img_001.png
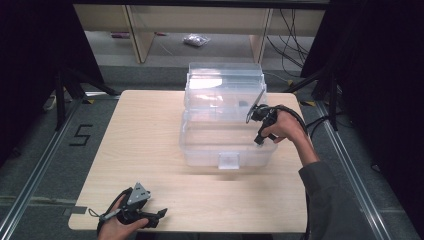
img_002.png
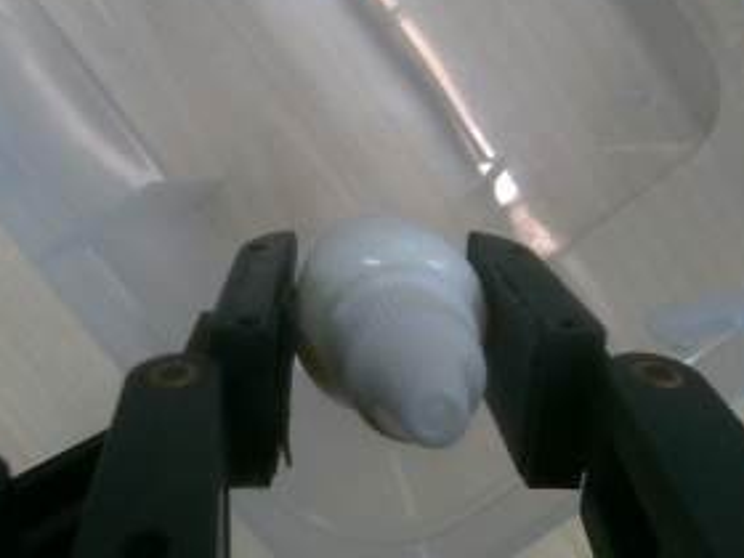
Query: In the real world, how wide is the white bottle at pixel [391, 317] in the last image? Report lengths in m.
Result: Probably around 0.03 m.
